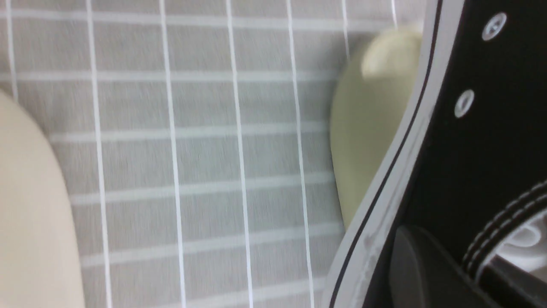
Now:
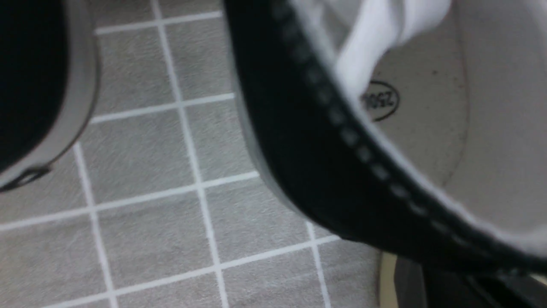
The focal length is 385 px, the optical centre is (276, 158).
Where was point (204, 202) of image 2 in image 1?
[230, 40]
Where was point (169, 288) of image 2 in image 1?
[203, 86]
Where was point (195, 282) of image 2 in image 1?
[218, 86]
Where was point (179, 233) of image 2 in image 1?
[213, 55]
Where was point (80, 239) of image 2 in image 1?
[154, 43]
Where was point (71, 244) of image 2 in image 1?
[148, 45]
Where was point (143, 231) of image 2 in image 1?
[192, 48]
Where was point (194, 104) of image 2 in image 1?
out of view
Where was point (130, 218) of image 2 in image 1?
[185, 38]
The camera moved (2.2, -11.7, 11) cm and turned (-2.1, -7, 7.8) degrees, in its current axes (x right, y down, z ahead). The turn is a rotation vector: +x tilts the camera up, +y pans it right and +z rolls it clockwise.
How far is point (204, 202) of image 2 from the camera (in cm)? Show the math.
Same point in image 1: (230, 40)
Lens distortion: small
With the camera's turn undone = (230, 40) rotated by (2.1, 7, -7.8) degrees = (260, 30)
Parallax in y = 30 - 202 = -172 px
Pixels from centre = 30 - 158 = -128 px
Depth = (focal length * move down - pixels from centre * move ahead) / parallax = (385 * (-11.7) - (-128) * 11) / (-172) = (-4504.5 - (-1408)) / (-172) = -3096.5 / (-172) = 18.0 cm
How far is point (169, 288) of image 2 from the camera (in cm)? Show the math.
Same point in image 1: (203, 86)
Lens distortion: small
With the camera's turn undone = (203, 86) rotated by (2.1, 7, -7.8) degrees = (240, 80)
Parallax in y = 80 - 288 = -208 px
Pixels from centre = 80 - 158 = -78 px
Depth = (focal length * move down - pixels from centre * move ahead) / parallax = (385 * (-11.7) - (-78) * 11) / (-208) = (-4504.5 - (-858)) / (-208) = -3646.5 / (-208) = 17.5 cm
